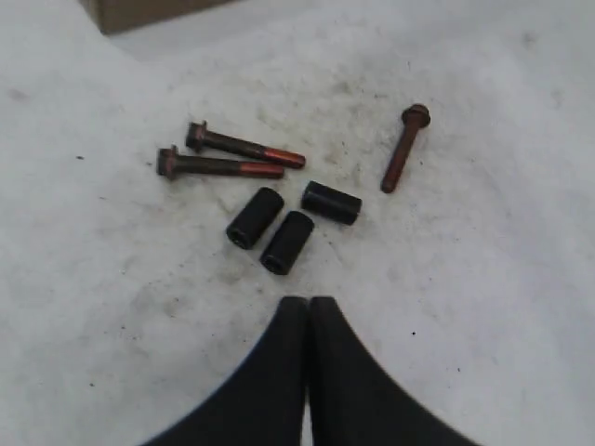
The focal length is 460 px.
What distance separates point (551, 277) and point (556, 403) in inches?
3.12

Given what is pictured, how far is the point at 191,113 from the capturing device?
28.7 centimetres

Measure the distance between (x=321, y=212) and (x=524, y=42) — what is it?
28.3 centimetres

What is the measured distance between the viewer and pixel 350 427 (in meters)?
0.064

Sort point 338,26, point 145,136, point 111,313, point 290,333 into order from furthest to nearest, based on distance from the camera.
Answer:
point 338,26, point 145,136, point 111,313, point 290,333

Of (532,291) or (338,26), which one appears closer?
(532,291)

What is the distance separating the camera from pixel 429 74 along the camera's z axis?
1.194 ft

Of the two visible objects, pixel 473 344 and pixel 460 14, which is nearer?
pixel 473 344

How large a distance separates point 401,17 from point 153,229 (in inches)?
10.88

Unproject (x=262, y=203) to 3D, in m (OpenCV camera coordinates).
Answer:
(-0.020, 0.000, 0.254)

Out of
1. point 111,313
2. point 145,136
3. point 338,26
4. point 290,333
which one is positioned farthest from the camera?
point 338,26

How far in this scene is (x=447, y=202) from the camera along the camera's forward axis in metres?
0.308

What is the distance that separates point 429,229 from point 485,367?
86 mm

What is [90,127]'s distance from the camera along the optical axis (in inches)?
10.40

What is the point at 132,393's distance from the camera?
20.7cm

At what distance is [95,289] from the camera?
223 millimetres

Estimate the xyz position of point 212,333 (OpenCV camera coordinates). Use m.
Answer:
(-0.043, 0.065, 0.228)

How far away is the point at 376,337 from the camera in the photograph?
25.1 cm

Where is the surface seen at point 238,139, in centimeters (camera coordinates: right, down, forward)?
(-3.6, -3.8, 27.7)

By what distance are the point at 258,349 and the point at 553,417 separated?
0.244 meters

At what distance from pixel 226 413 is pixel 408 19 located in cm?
38.6

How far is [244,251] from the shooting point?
25.3 centimetres

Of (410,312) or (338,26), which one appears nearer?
(410,312)
